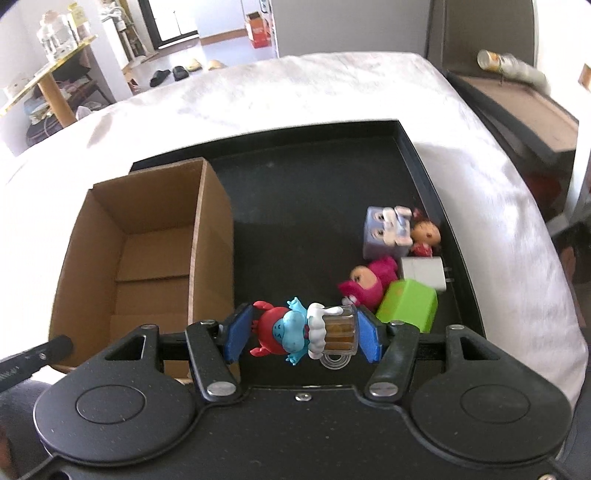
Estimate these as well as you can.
1. Give me the range from the camera to the lilac cube near 384,233. Reply in plain English.
I'd say 10.0 inches.
2. What's the camera's distance to the beer mug near 303,331? Reply in plain English.
It's 4.9 inches away.
3. Please report the distance between the lens and the green block near 408,305. Reply in plain English.
About 8.3 inches from the camera.
4. Order the black tray near 307,199 and the small doll near 425,236 by distance to the camera: which is closest? Reply in plain English.
That would be the small doll.
